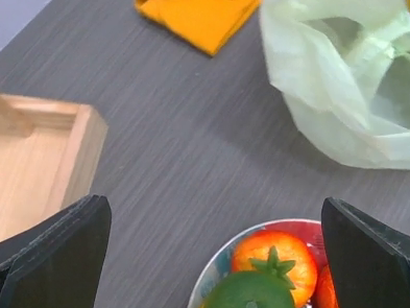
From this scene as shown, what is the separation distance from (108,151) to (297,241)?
25.9 cm

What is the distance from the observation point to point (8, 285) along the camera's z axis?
0.080m

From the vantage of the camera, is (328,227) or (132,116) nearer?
(328,227)

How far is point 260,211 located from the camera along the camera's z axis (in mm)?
451

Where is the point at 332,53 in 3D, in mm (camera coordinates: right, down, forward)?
(116, -91, 368)

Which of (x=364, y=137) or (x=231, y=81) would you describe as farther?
(x=231, y=81)

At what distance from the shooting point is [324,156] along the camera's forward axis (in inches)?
18.33

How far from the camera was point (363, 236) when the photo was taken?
10.5 cm

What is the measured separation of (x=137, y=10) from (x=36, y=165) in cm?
25.7

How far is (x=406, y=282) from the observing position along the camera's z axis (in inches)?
3.19

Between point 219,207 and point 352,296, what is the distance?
0.347 meters

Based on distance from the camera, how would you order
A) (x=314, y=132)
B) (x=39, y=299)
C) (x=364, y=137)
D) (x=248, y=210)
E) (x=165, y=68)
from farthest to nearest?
(x=165, y=68), (x=248, y=210), (x=314, y=132), (x=364, y=137), (x=39, y=299)

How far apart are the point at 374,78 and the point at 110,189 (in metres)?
0.316

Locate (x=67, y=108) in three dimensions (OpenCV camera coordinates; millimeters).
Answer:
(-156, -52, 474)

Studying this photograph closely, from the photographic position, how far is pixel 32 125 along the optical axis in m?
0.521

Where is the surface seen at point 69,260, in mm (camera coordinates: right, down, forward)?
(-36, 29, 111)

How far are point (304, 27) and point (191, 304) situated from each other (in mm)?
282

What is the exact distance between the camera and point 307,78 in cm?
36.9

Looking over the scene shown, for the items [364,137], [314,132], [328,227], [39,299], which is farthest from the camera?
[314,132]

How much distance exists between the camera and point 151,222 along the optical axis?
46.2cm

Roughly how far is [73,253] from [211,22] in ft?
1.555

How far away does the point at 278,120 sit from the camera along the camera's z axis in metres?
0.491
